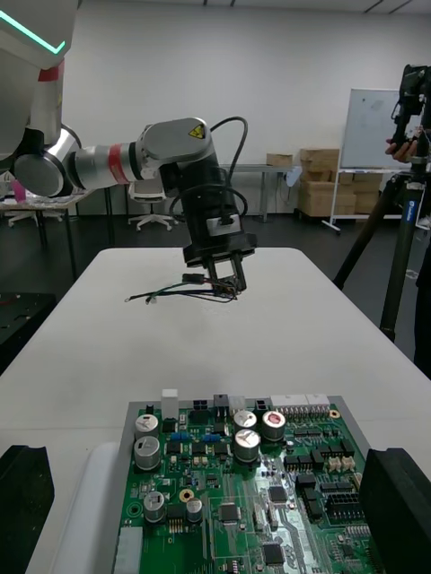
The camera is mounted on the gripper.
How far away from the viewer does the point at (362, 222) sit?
5.23 meters
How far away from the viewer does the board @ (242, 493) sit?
0.23 meters
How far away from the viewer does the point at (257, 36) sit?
4.75 meters
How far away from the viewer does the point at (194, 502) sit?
0.22 meters
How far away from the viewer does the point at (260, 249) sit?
1.31 meters
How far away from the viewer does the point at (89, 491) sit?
0.27 meters
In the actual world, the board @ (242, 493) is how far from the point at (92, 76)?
5.68 meters
